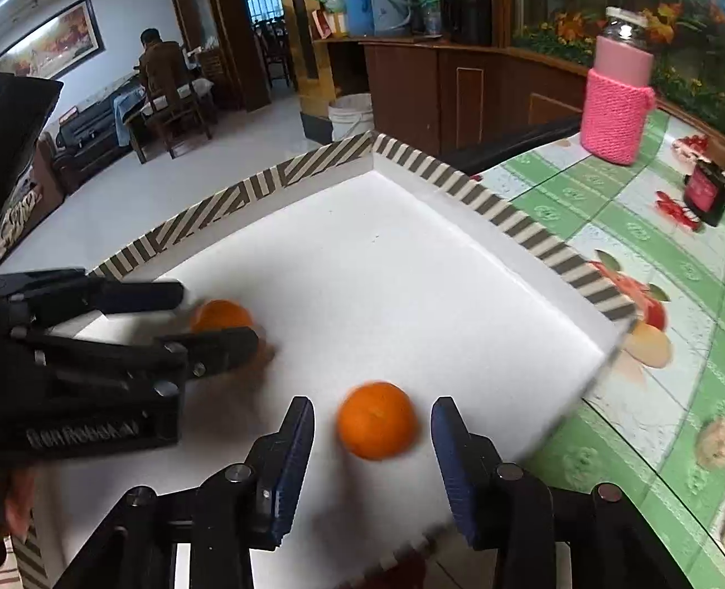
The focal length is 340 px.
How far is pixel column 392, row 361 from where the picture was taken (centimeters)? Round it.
16 cm
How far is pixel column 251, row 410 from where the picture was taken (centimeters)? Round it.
15 cm
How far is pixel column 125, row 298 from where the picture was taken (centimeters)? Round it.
15 cm
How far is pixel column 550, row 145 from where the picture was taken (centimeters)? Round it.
32 cm
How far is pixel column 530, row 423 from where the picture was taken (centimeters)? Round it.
13 cm
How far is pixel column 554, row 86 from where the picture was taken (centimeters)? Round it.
92 cm
